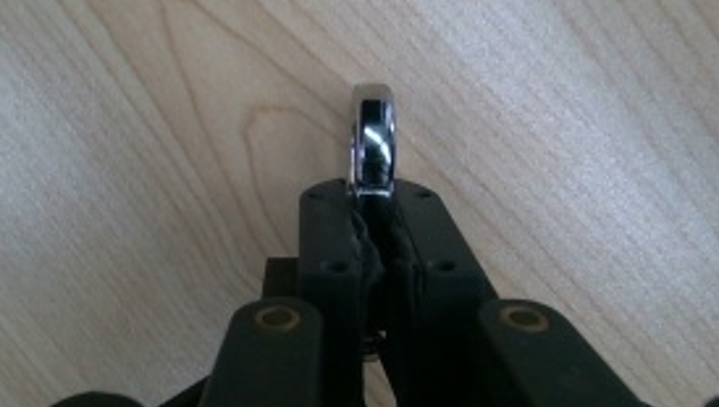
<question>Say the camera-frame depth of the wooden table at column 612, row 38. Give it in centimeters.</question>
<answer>11.0 cm.</answer>
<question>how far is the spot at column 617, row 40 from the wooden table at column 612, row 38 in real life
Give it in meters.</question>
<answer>0.001 m.</answer>
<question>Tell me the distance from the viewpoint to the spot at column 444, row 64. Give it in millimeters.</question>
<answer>109 mm.</answer>
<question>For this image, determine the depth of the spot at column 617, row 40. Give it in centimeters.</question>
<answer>11.0 cm.</answer>
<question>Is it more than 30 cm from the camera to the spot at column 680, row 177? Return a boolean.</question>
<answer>False</answer>
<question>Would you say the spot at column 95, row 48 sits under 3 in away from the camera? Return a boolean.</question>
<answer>False</answer>
